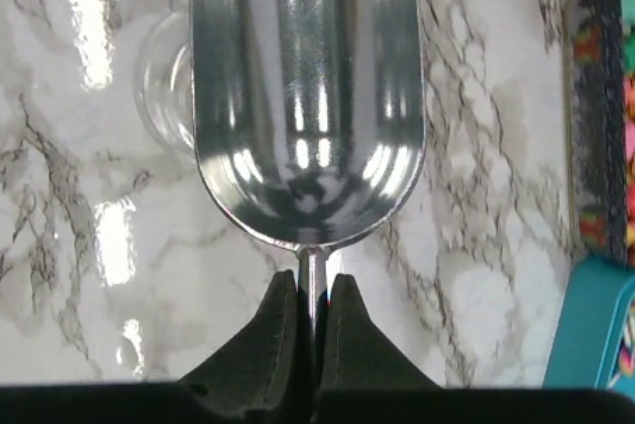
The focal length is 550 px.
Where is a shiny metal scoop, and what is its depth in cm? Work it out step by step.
Position in the image: (307, 30)
Edges: (195, 107), (421, 99)
Size in the image = √((421 - 195)² + (107 - 99)²) = 226 px
Real size ≈ 5.2 cm
Depth = focal length × real size / size in the image = 550 × 5.2 / 226 = 12.7 cm
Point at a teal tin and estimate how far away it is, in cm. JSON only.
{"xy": [602, 288], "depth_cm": 33.8}
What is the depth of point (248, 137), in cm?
12.2
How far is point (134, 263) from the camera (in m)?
0.330
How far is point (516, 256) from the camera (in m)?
0.365
